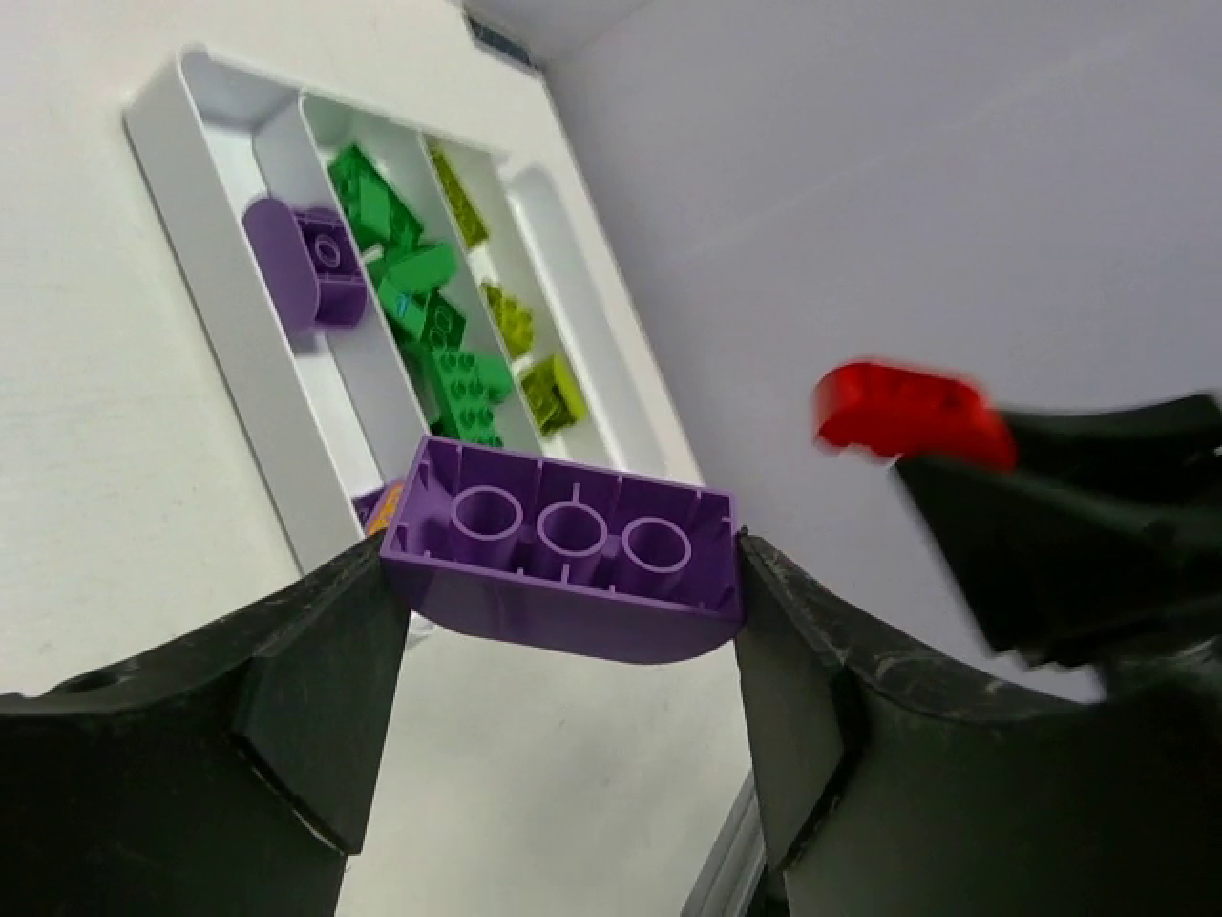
The true width of the purple lego at 516,549 is 35 millimeters.
The red lego at 898,411 and the purple lego at 516,549 are 150 millimeters apart.
The object referred to as the red lego at 898,411 is roughly 60 millimeters long.
